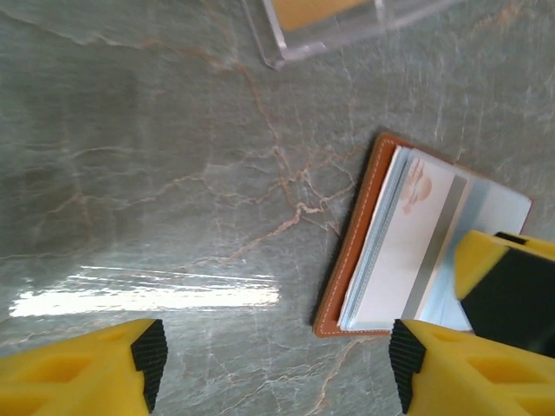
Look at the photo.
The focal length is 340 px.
What is the Euclidean distance between the surface at (x=133, y=92) and the surface at (x=205, y=348)? Reply in plain English.
Answer:
The estimated distance from the surface at (x=205, y=348) to the surface at (x=133, y=92) is 107 millimetres.
Estimate the distance between the camera and the surface at (x=202, y=299). Reply in plain English.
Answer:
In this image, the depth of the surface at (x=202, y=299) is roughly 141 millimetres.
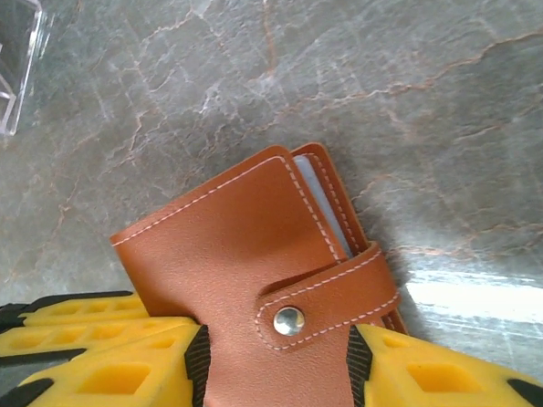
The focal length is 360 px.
What is the Euclidean distance between the surface at (x=542, y=200) and the surface at (x=57, y=210)? Reply in plain English.
Answer:
The estimated distance from the surface at (x=57, y=210) to the surface at (x=542, y=200) is 259 millimetres.
Estimate the distance between the camera and the surface at (x=296, y=338). Reply in plain English.
Answer:
In this image, the depth of the surface at (x=296, y=338) is roughly 115 millimetres.
